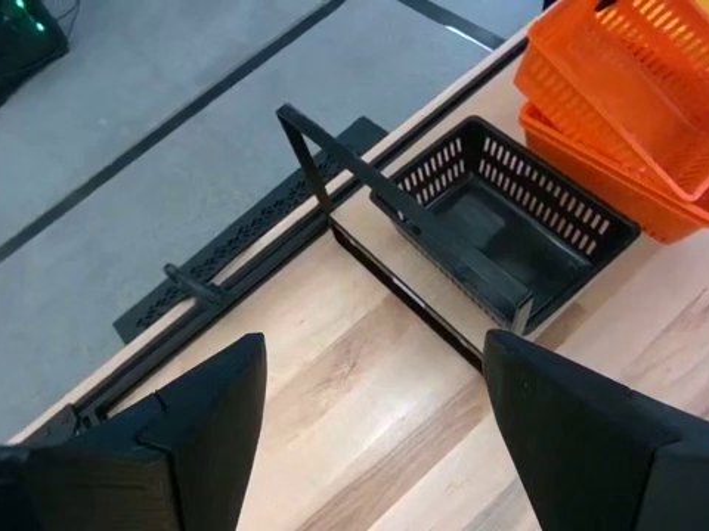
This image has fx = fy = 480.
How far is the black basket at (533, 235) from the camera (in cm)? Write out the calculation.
Physical size ≈ 15.7 cm
Edges: (431, 146), (581, 288)
Apparent size = √((581 − 431)² + (288 − 146)²) = 207 px
Distance = focal length × physical size ÷ apparent size = 480 × 15.7 ÷ 207 = 36.4 cm
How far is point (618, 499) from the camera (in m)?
0.06
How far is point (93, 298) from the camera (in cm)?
158.1
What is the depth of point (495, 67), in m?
0.52
